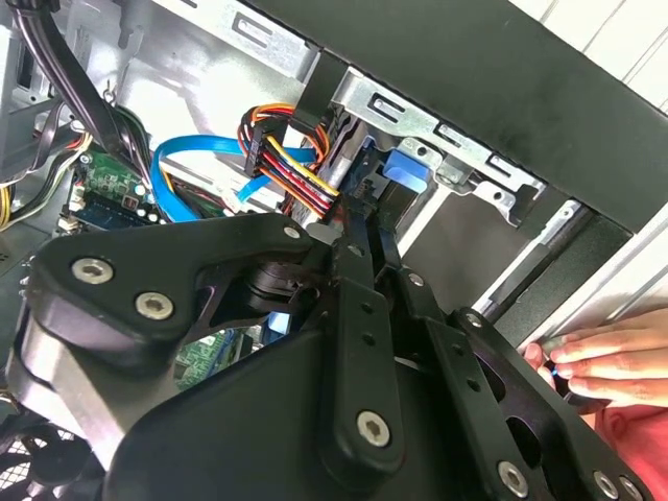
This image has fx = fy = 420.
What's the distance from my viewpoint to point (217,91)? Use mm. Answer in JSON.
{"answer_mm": 294}
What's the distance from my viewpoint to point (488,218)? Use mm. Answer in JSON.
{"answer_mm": 221}
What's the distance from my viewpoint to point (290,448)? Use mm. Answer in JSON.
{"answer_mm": 62}
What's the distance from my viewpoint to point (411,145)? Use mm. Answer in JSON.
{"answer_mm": 150}
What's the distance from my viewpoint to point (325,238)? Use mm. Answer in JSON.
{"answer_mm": 127}
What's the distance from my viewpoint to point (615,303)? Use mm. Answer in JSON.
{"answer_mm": 391}
